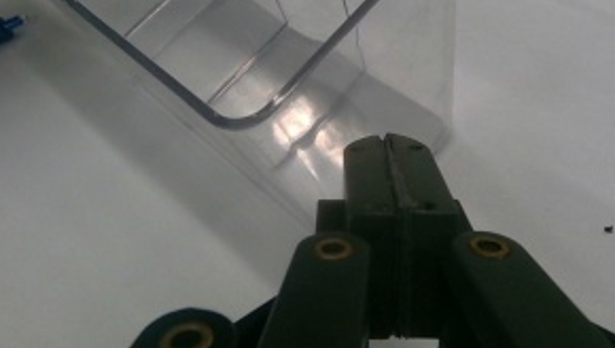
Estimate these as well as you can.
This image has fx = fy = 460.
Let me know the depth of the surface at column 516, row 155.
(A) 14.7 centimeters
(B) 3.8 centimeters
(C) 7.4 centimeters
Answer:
(A) 14.7 centimeters
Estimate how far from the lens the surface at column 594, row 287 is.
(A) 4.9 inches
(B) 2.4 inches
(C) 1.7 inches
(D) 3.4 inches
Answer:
(A) 4.9 inches
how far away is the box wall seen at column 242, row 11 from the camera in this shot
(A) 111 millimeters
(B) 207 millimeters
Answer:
(B) 207 millimeters
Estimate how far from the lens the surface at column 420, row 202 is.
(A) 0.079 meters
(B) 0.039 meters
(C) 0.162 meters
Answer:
(A) 0.079 meters
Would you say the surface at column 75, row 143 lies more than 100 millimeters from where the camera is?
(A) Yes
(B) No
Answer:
(A) Yes
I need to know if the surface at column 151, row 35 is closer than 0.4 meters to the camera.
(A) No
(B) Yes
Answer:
(B) Yes
